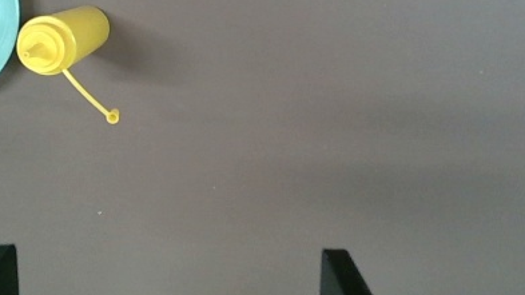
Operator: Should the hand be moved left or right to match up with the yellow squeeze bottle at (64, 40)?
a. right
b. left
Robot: b.
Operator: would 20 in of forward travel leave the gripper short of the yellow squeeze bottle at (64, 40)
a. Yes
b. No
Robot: b.
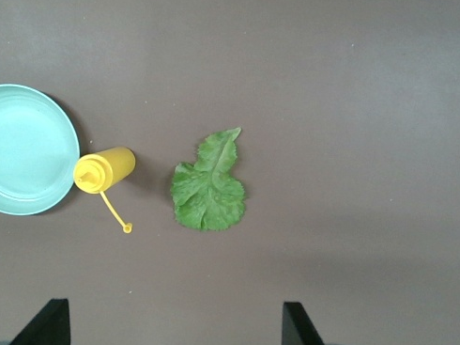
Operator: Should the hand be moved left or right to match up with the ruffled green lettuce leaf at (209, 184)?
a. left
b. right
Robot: b.
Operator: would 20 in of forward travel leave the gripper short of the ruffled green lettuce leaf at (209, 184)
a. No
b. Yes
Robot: a.
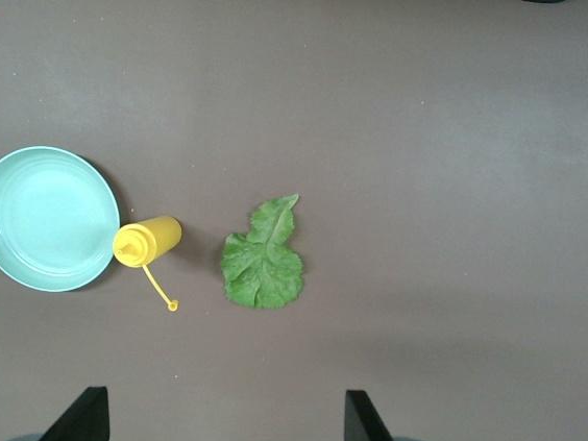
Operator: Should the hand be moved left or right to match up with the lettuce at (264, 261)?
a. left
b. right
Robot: b.
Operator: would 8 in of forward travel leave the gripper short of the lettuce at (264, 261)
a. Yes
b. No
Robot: a.
